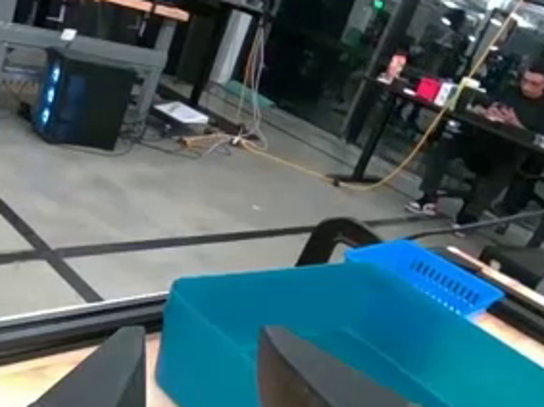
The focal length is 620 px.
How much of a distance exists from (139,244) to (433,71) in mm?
2649

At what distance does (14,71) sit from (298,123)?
2.394m

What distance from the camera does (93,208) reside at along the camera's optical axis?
2.622m

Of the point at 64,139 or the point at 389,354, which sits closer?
the point at 389,354

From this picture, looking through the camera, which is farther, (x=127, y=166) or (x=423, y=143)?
(x=423, y=143)

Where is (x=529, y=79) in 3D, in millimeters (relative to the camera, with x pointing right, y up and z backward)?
(1378, 671, -3796)

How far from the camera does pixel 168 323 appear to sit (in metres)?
0.382

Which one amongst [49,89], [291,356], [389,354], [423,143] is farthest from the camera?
[423,143]

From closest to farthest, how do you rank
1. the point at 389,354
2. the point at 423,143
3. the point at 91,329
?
the point at 91,329
the point at 389,354
the point at 423,143

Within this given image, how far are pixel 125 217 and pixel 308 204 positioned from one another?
140.4 cm

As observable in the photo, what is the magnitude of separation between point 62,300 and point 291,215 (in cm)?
178.0

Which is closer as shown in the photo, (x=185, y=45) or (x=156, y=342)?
(x=156, y=342)

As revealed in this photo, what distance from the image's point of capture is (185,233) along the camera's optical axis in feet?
8.945

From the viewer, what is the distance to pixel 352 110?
4.904 meters

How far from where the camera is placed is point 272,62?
5240 millimetres

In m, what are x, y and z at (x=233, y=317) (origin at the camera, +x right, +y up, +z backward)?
(-0.029, -0.082, -0.445)

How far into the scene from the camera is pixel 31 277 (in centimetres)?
194.6

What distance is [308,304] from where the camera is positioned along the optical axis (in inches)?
20.18

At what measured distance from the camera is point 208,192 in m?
3.333

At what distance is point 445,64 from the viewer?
4369 millimetres

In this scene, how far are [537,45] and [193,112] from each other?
2138 millimetres

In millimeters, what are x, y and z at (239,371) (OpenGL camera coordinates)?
(-19, -94, -345)

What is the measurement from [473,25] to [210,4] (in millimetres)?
1765
